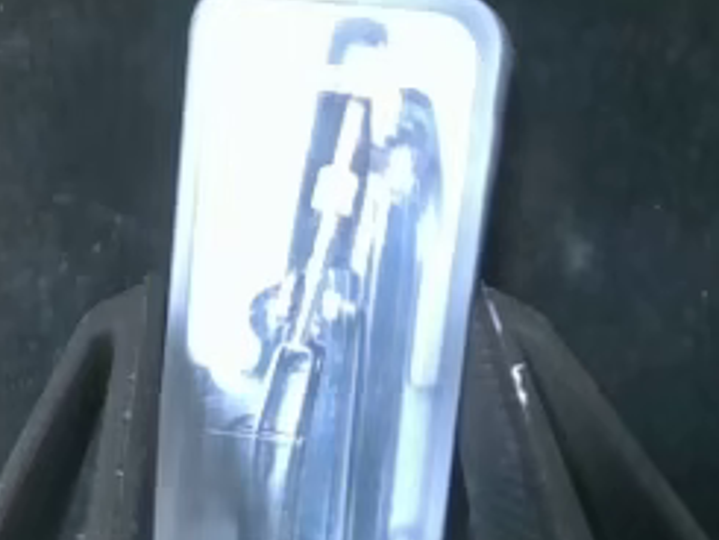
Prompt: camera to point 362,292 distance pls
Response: 11.2 cm

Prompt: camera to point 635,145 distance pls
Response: 11.9 cm

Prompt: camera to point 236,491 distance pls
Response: 11.2 cm

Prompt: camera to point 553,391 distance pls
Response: 10.2 cm

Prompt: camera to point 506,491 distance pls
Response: 10.0 cm

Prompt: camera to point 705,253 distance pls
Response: 12.0 cm

